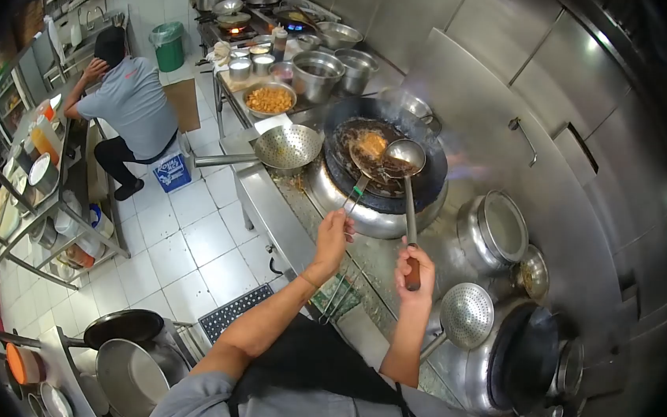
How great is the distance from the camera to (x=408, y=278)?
0.42 meters

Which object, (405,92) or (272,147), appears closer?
(272,147)

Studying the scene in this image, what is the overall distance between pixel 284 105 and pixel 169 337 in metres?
1.11

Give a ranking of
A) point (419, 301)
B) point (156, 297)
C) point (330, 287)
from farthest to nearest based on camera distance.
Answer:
point (156, 297) → point (330, 287) → point (419, 301)

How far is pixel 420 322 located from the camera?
0.41 metres

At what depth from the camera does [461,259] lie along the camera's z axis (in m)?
0.86

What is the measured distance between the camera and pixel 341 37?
1.46m

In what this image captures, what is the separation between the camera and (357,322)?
60.4 centimetres

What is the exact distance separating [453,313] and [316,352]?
0.73 meters

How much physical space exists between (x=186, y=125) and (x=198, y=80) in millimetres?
636

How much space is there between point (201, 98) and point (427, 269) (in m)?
2.27

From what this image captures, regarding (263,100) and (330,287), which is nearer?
(330,287)

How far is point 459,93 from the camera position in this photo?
941 millimetres

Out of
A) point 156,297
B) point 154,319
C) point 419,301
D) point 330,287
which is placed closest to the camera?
point 419,301

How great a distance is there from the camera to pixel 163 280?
3.831 ft

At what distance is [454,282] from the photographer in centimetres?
81.6

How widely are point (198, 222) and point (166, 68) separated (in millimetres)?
1629

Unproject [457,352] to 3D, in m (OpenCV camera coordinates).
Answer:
(0.450, 0.519, 0.681)

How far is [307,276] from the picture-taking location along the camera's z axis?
425 millimetres

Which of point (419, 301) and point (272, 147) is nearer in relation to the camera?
point (419, 301)

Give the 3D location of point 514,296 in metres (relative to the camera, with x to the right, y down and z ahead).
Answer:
(0.773, 0.375, 0.774)

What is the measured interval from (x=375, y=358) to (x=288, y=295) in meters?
0.37

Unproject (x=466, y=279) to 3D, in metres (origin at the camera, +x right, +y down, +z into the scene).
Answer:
(0.521, 0.279, 0.823)
